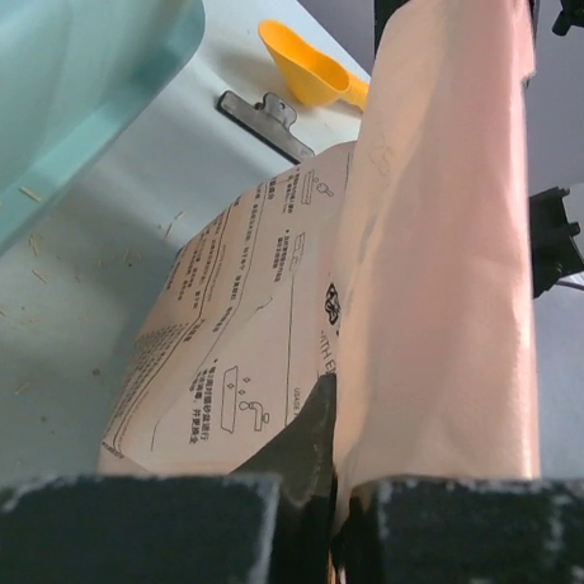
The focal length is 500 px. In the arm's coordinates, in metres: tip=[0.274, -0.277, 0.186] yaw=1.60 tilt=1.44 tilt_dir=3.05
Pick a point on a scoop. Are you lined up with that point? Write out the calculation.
Scoop: at (318, 79)
Spot straight below the gripper: (278, 394)
Error right in the picture ≈ 0.089 m
Error up in the picture ≈ 0.357 m
Picture right, in the arm's axes = (cos(yaw), sin(yaw)) = (cos(1.60), sin(1.60)) = (-0.029, 1.000)
Picture up, in the arm's axes = (-sin(yaw), cos(yaw)) = (-1.000, -0.029)
Move = error right × picture right + error up × picture up = 0.089 × (-0.029, 1.000) + 0.357 × (-1.000, -0.029) = (-0.360, 0.079) m
New position = tip + move = (0.274, -0.277) + (-0.360, 0.079) = (-0.086, -0.198) m
Distance to move = √((-0.360)² + 0.079²) = 0.369 m
Lined up (within 0.02 m)? 0.369 ≥ 0.02, so no
